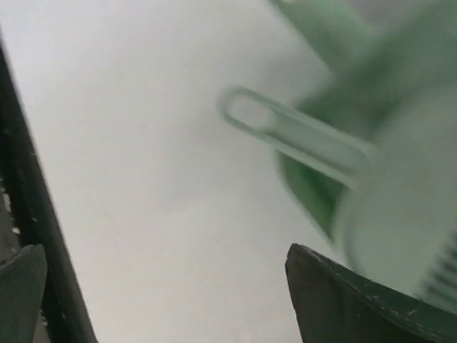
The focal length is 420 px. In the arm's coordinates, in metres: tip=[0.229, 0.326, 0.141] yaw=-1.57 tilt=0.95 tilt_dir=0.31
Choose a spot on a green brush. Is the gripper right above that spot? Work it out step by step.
Green brush: at (445, 214)
Going straight down, the gripper lands at: (244, 232)
Gap right in the image ≈ 0.109 m
Gap up in the image ≈ 0.012 m
Image right, in the arm's axes = (cos(yaw), sin(yaw)) = (cos(-1.57), sin(-1.57)) = (0.001, -1.000)
Image up, in the arm's axes = (-sin(yaw), cos(yaw)) = (1.000, 0.001)
Move = gap right × image right + gap up × image up = 0.109 × (0.001, -1.000) + 0.012 × (1.000, 0.001) = (0.012, -0.109) m
New position = tip + move = (0.229, 0.326) + (0.012, -0.109) = (0.241, 0.217) m
Length of the move = √(0.012² + (-0.109)²) = 0.110 m
Lined up (within 0.02 m)? 0.110 ≥ 0.02, so no
